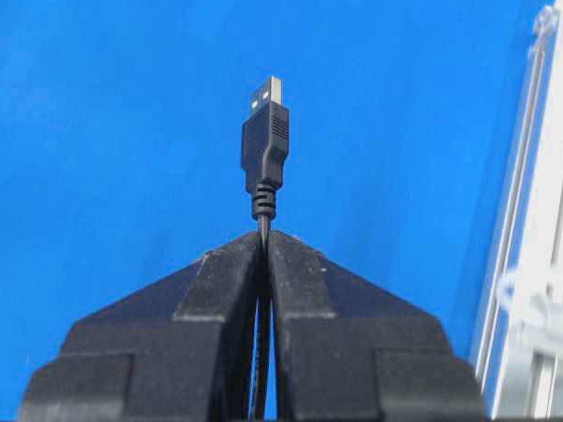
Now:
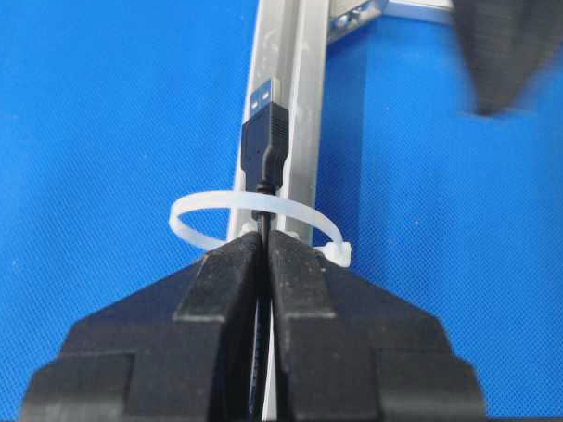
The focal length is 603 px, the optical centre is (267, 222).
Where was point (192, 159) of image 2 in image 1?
[455, 212]
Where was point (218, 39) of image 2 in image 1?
[486, 97]
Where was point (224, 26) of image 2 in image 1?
[493, 85]
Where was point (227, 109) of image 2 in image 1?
[491, 169]
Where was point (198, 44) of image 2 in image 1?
[468, 98]
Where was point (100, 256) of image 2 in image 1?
hidden
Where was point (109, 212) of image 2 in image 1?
[376, 249]
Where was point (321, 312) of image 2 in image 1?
on the gripper
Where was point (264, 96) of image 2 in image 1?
moved
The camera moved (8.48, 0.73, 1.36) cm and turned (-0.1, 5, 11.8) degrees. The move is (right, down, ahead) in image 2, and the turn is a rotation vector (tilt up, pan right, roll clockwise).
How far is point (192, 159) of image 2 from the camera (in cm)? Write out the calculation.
Match in image 1: (455, 212)
Lens distortion: small
Without the rotation = (455, 212) rotated by (0.1, -5, -11.8) degrees = (393, 179)
Parallax in x = 393 − 192 = 201 px
Pixels from centre = 393 − 267 = 126 px
Depth = (focal length × move right − pixels from centre × move ahead) / parallax = (603 × 8.48 − 126 × 1.36) / 201 = (5113.44 − 171.36) / 201 = 4942.08 / 201 = 24.6 cm
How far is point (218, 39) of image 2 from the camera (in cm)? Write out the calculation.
Match in image 1: (486, 97)
Lens distortion: small
Without the rotation = (486, 97) rotated by (0.1, -5, -11.8) degrees = (399, 63)
Parallax in x = 399 − 218 = 181 px
Pixels from centre = 399 − 267 = 132 px
Depth = (focal length × move right − pixels from centre × move ahead) / parallax = (603 × 8.48 − 132 × 1.36) / 181 = (5113.44 − 179.52) / 181 = 4933.92 / 181 = 27.3 cm
